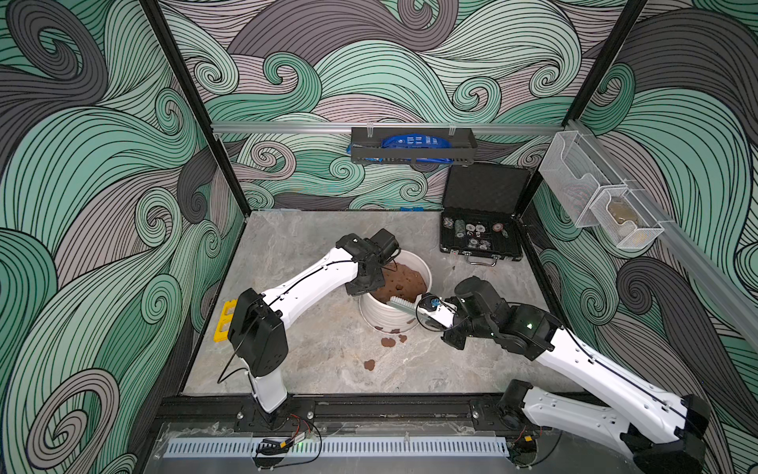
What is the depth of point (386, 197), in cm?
123.7
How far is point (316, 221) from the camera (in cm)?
120.9
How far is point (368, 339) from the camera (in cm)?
88.1
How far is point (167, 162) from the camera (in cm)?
79.2
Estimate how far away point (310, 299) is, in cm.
49.6
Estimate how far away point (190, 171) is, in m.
0.895
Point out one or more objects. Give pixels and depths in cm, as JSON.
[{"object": "black base rail", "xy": [428, 411], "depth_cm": 77.5}, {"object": "blue item in tray", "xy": [402, 141], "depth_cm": 94.6}, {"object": "open black tool case", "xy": [479, 222], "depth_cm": 119.1}, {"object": "white slotted cable duct", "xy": [249, 447], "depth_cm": 70.6}]
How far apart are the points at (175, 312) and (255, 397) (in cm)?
42.0
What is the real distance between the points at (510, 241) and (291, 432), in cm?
95.9
